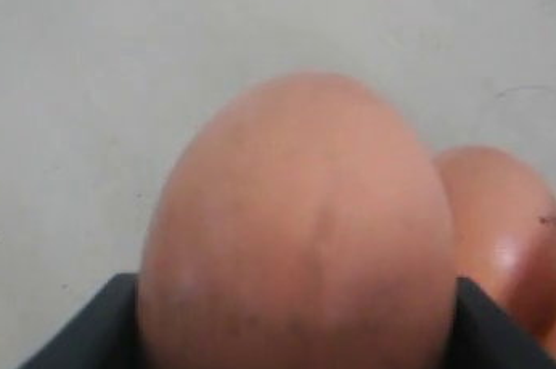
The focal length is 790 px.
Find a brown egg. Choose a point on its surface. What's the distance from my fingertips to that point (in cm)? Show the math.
Where the fingertips would meet: pixel (293, 330), depth ≈ 12.0 cm
Brown egg: pixel (294, 313), depth ≈ 8.8 cm
Forward = object depth − fingertip depth = 8.8 − 12.0 = -3.2 cm
Right of the fingertips ≈ 0.0 cm
Down from the fingertips ≈ -1.0 cm
Distance = √(forward² + right² + down²) = √((-3.2)² + 0.0² + (-1.0)²) = 3.4 cm
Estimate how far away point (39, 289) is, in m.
0.243
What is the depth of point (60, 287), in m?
0.243
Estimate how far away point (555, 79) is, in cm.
29.5
